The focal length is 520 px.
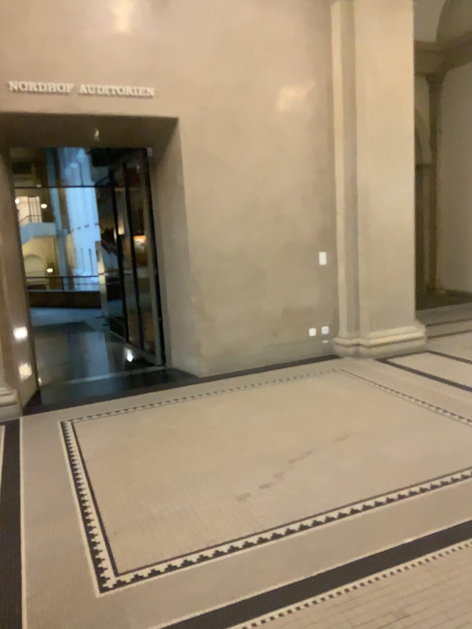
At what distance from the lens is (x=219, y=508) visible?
115 inches

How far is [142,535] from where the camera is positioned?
2682mm

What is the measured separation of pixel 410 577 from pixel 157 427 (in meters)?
2.40

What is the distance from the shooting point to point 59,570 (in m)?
2.44

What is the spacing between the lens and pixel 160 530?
2723mm

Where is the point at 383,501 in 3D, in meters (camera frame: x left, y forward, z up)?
(-0.83, 2.90, -1.08)

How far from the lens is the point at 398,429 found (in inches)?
151

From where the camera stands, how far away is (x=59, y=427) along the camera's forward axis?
4.29m

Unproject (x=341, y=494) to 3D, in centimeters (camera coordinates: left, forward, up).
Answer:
(-62, 300, -108)

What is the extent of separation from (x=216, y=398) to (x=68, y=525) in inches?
87.7

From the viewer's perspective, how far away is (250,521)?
2.77 metres

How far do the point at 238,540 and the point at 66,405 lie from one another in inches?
112

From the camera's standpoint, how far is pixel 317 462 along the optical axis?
3424 mm

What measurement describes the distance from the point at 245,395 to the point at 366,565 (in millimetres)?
2613

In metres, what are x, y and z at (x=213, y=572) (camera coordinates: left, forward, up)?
(0.10, 2.37, -1.21)

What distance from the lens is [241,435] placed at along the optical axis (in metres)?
3.96
